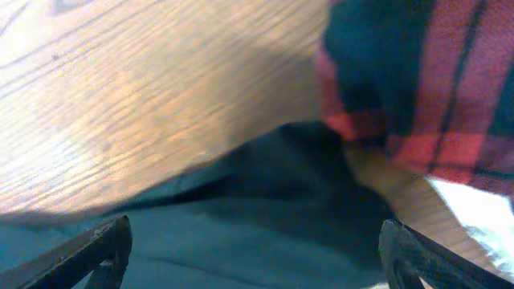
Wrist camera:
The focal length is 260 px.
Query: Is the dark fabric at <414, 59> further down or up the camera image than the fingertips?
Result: The dark fabric at <414, 59> is further up in the camera image.
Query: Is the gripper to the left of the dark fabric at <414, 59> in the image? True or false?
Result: true
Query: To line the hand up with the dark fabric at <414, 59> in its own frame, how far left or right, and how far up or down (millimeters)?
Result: Move 58 millimeters right and 60 millimeters up.
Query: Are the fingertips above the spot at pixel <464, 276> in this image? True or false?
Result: True.
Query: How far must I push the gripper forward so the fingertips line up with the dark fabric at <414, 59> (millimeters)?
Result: About 26 millimeters, forward only.
